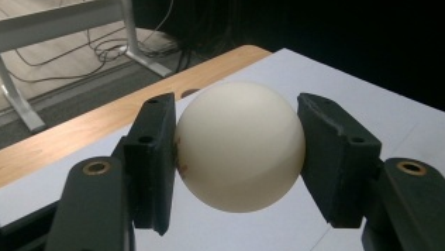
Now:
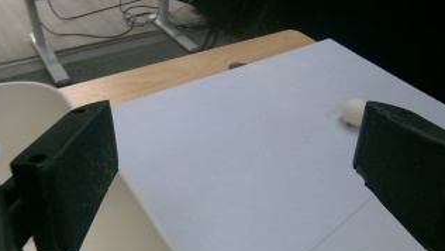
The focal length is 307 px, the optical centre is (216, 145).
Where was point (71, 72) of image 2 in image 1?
[46, 118]
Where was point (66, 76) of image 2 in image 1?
[41, 123]
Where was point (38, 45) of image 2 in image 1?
[11, 96]
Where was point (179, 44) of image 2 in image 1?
[153, 71]
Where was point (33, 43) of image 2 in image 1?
[5, 94]
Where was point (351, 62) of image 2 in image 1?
[308, 69]
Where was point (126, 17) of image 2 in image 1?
[97, 54]
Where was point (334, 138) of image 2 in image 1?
hidden
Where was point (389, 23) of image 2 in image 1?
[351, 19]
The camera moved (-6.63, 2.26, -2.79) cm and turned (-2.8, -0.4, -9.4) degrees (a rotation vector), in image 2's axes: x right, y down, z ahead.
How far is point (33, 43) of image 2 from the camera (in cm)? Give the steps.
In image 1: (5, 94)
Lens distortion: small
With the camera's turn undone = (5, 94) rotated by (2.8, 0.4, 9.4) degrees = (18, 45)
Parallax in x = 18 − 33 = -15 px
Pixels from centre = 18 − 216 = -198 px
Depth = (focal length × move right − pixels from centre × move ahead) / parallax = (307 × (-6.63) − (-198) × (-2.79)) / (-15) = (-2035.41 − 552.42) / (-15) = -2587.83 / (-15) = 172.5 cm
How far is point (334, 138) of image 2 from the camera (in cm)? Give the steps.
In image 1: hidden, so can't triangulate
Depth by eye ≈ 44.0 cm
